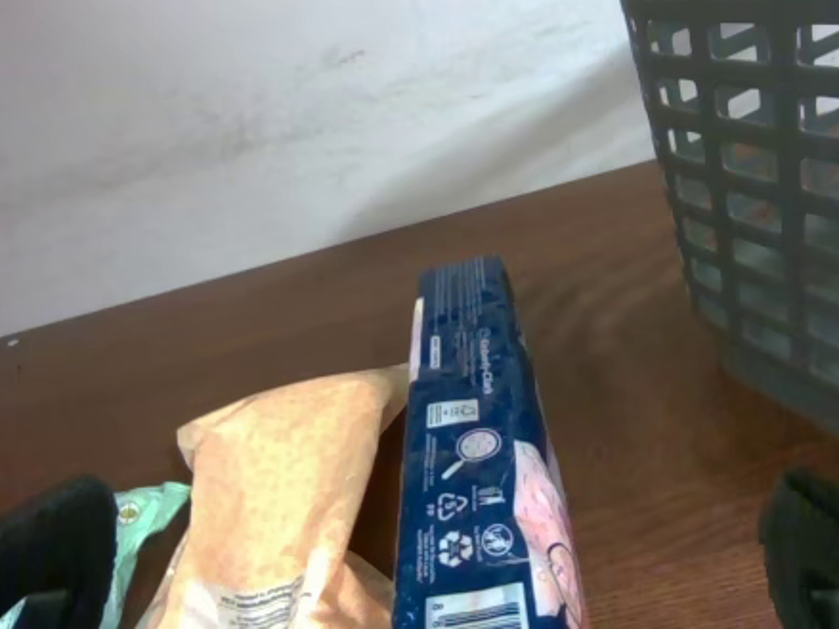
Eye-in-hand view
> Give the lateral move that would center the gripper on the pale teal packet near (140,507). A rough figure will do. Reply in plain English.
It comes to 45 millimeters left.
